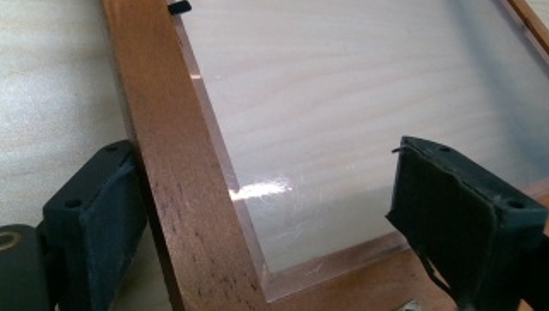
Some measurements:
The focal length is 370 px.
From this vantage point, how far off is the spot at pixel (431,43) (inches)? 9.1
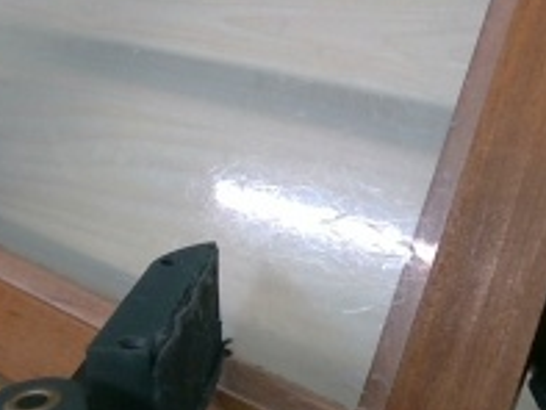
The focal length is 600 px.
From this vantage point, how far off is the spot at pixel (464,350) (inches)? 3.1
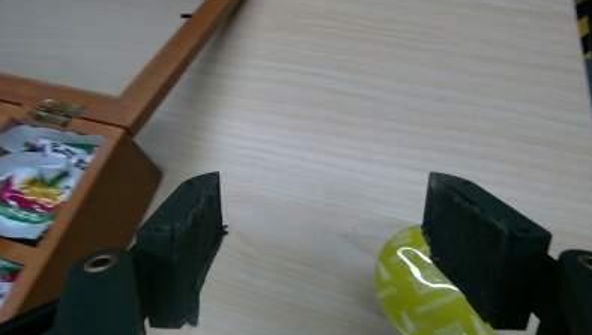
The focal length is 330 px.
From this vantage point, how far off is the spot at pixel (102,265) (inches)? 2.5
